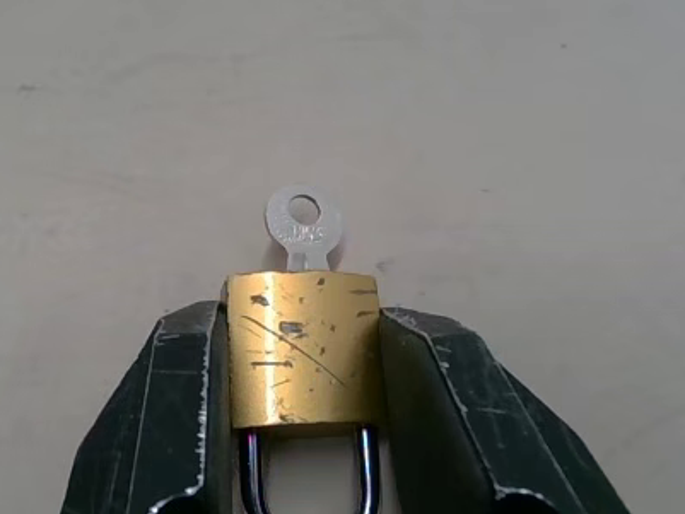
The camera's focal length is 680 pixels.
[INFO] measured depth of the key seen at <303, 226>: 11.1 cm
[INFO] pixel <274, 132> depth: 12.4 cm
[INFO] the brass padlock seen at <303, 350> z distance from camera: 9.8 cm
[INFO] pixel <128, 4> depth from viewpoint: 13.1 cm
